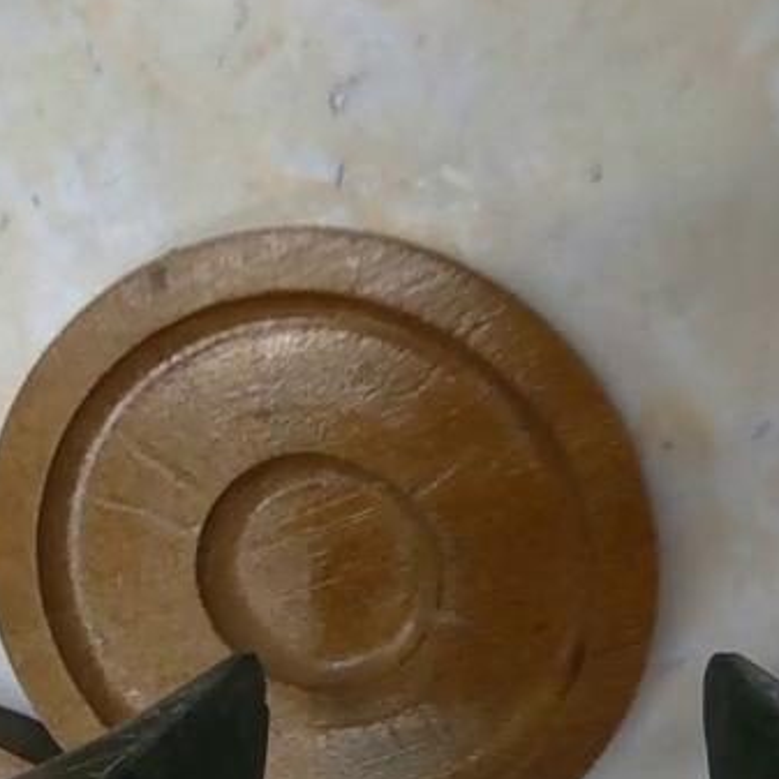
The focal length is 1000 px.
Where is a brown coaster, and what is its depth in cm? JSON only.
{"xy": [317, 481], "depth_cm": 16.1}
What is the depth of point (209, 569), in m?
0.165
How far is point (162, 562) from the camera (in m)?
0.164
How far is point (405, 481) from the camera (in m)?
0.158
